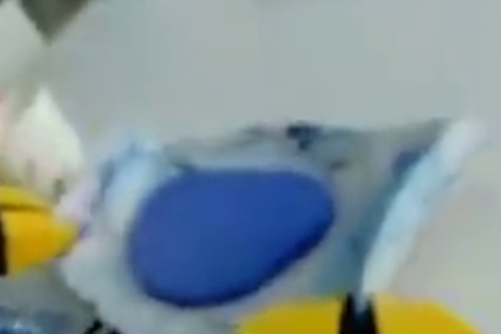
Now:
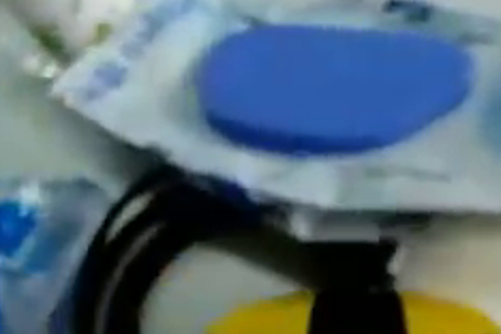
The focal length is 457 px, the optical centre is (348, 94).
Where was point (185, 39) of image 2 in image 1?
[130, 188]
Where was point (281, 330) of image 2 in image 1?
on the gripper
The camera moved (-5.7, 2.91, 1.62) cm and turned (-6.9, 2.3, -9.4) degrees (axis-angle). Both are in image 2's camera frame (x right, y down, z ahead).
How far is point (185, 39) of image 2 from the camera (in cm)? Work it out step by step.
Match in image 1: (130, 188)
Lens distortion: too large to triangulate
Depth by eye ≈ 20.8 cm
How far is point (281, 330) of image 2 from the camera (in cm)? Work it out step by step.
Match in image 1: it moves with the camera, so can't triangulate
Depth by eye ≈ 8.6 cm
